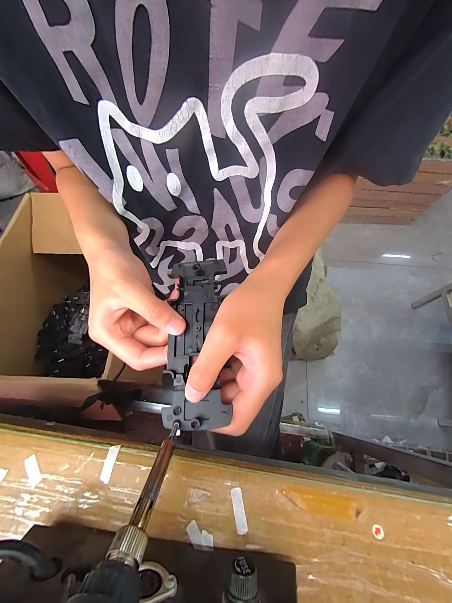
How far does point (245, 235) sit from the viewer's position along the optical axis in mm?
283

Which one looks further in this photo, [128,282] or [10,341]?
[10,341]

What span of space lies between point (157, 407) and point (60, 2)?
0.797m

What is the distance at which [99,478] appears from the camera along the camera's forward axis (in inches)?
5.31

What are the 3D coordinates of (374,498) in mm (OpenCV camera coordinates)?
(88, 116, 132)

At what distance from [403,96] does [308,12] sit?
0.091m

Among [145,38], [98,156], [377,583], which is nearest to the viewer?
[377,583]

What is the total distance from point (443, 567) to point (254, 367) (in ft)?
0.451

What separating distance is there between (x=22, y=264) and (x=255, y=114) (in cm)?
92.2

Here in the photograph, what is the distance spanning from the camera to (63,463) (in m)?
0.139

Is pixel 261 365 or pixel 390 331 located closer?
pixel 261 365

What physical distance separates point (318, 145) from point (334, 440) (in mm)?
728

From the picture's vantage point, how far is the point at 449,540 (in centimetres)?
12.2

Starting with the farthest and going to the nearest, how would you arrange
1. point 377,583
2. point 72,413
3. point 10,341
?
1. point 10,341
2. point 72,413
3. point 377,583

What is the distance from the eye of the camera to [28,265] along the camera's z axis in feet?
2.563

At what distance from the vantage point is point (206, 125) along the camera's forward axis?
0.618 feet

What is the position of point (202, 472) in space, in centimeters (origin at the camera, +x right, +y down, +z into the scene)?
(-1.4, 10.4, 13.7)

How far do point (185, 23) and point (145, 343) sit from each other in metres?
0.214

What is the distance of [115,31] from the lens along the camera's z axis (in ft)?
0.468

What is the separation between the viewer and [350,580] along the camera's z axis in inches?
4.58

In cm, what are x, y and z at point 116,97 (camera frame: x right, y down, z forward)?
(-8.6, -16.1, 17.7)

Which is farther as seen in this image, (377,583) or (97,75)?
(97,75)

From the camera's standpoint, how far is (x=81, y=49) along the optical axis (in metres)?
0.151
